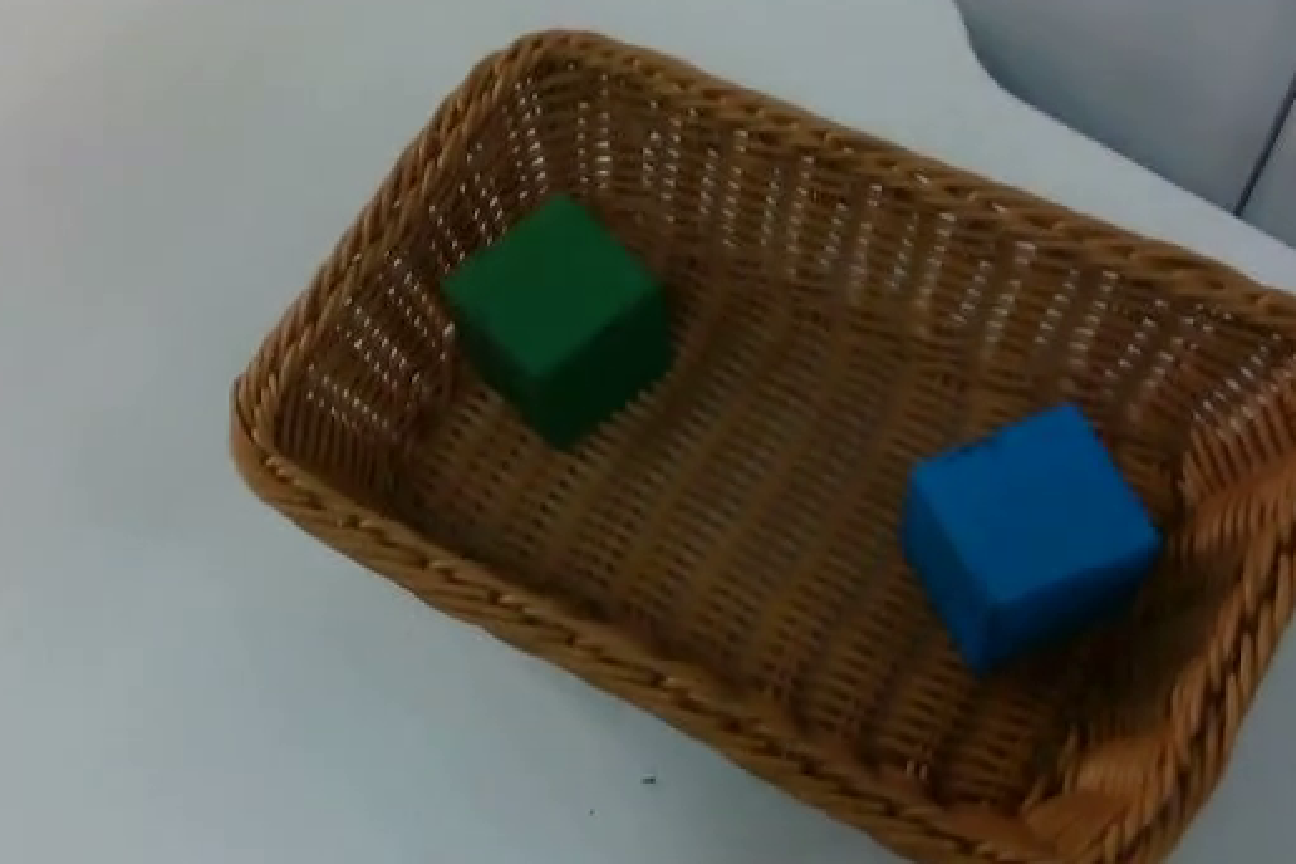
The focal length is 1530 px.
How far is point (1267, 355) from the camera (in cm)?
44.0
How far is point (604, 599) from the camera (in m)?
0.483
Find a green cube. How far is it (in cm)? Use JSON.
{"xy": [551, 312], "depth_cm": 46.6}
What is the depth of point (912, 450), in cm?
49.2
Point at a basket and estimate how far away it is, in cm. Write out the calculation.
Position in the image: (571, 629)
Endpoints: (374, 195), (1278, 647)
Size in the image = √((1278 - 374)² + (647 - 195)²) = 1011 px
Physical size ≈ 29.5 cm
Depth = focal length · physical size / size in the image = 1530 · 29.5 / 1011 = 44.6 cm
